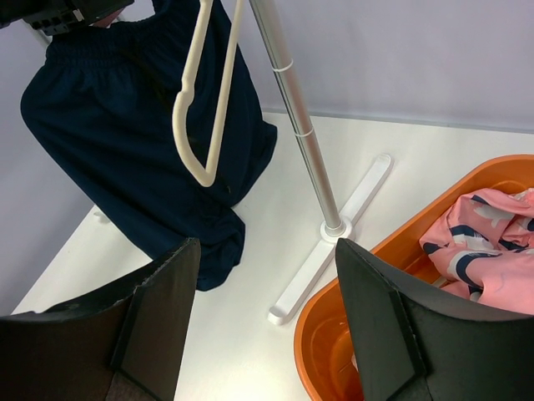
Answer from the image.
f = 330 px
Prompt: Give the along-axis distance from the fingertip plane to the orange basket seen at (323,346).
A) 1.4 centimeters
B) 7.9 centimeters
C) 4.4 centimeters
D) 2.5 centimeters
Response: C) 4.4 centimeters

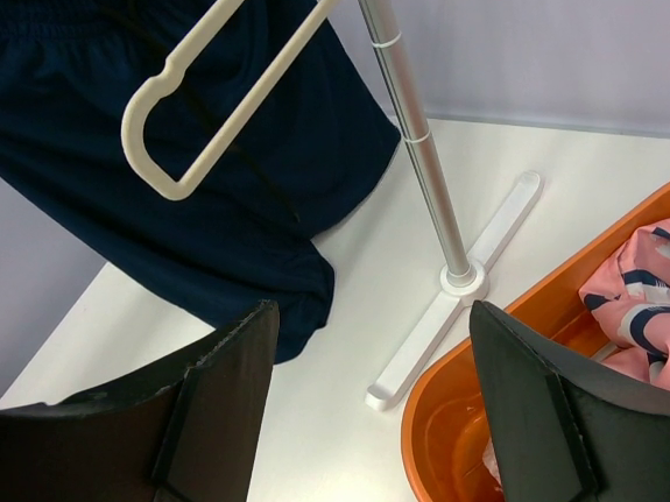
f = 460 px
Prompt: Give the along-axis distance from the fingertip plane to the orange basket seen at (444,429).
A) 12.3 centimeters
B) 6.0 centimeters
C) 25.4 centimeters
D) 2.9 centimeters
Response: B) 6.0 centimeters

